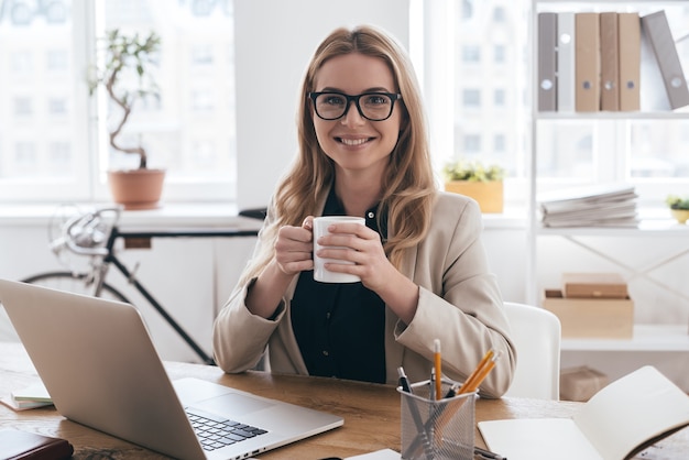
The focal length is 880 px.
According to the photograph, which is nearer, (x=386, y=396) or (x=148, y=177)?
(x=386, y=396)

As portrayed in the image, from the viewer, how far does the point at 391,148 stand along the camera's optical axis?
171cm

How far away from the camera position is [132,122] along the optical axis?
375 cm

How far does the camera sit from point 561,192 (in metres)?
3.19

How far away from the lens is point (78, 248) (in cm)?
317

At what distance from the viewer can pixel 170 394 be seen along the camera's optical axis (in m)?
1.10

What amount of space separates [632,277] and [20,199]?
254 cm

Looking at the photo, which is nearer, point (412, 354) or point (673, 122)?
point (412, 354)

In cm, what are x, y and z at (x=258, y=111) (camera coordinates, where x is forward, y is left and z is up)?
(328, 32, 44)

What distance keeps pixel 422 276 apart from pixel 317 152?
38cm

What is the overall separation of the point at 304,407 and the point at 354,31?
2.52ft

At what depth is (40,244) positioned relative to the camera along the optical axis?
11.6 ft

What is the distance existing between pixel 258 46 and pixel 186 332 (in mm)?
1144

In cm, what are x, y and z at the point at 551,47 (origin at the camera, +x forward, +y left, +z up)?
(280, -66, 58)

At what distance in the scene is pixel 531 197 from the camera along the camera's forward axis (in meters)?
2.93

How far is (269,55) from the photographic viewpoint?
3.25 meters

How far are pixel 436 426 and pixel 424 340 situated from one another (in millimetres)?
404

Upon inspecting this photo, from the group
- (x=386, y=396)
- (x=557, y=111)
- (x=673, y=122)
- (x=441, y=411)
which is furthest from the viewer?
(x=673, y=122)

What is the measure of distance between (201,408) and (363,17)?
2.10 metres

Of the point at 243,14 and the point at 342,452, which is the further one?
the point at 243,14

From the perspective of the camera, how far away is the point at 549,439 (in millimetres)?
1244

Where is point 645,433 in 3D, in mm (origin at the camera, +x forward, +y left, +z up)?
(1108, -379, -256)

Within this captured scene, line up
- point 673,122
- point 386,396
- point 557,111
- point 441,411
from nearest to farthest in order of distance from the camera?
point 441,411 → point 386,396 → point 557,111 → point 673,122
